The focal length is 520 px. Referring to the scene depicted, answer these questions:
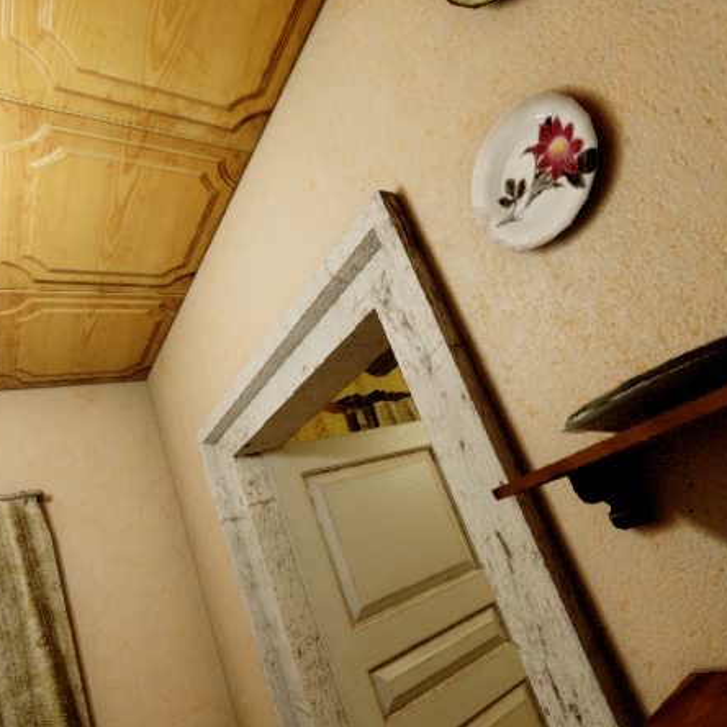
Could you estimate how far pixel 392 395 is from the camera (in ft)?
12.7

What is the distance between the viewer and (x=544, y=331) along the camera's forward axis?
40.7 inches

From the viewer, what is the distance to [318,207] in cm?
161

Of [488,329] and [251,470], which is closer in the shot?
[488,329]

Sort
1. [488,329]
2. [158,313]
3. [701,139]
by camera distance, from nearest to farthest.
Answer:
1. [701,139]
2. [488,329]
3. [158,313]

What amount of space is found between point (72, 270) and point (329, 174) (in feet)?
3.81

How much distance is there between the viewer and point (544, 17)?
1.02 m

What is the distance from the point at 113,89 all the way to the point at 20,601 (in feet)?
6.41

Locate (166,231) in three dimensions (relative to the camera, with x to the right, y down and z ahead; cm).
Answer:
(-75, -49, 207)

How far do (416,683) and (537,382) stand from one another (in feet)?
5.39

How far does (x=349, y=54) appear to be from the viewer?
146 centimetres

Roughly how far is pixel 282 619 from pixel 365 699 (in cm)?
45

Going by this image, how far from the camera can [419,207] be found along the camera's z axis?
128cm

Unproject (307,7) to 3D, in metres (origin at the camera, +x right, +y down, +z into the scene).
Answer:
(-0.15, -0.95, 1.52)

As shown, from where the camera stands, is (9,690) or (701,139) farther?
(9,690)

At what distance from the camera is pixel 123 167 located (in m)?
1.76

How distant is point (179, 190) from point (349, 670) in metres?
1.89

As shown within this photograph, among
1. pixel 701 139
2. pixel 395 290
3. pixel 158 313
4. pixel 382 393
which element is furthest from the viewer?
pixel 382 393

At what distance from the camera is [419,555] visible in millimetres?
2388

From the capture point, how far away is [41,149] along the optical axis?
1.60m

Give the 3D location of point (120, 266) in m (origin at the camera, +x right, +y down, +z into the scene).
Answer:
(-0.97, -0.38, 2.14)

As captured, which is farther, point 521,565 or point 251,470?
point 251,470

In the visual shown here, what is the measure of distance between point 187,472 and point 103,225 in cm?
126
